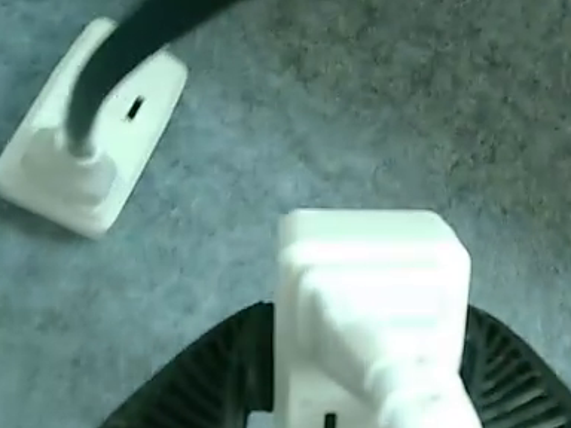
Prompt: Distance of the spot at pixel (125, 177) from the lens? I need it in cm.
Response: approx. 17.5 centimetres

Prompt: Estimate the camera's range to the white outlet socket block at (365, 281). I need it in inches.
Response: approx. 4.1 inches

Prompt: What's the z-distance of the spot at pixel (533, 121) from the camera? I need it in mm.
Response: approx. 244 millimetres

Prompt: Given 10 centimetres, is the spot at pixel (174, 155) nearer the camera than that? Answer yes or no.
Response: no

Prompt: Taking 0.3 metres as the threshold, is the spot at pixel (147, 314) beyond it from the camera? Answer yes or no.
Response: no

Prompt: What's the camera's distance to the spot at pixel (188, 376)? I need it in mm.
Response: approx. 102 millimetres

